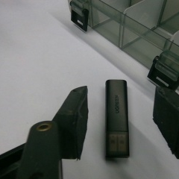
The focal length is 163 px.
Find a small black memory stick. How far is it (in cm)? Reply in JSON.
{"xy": [116, 118], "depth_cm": 11.7}
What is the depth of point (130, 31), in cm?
14.2
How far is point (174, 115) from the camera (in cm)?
7.2
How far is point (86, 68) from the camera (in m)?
0.157
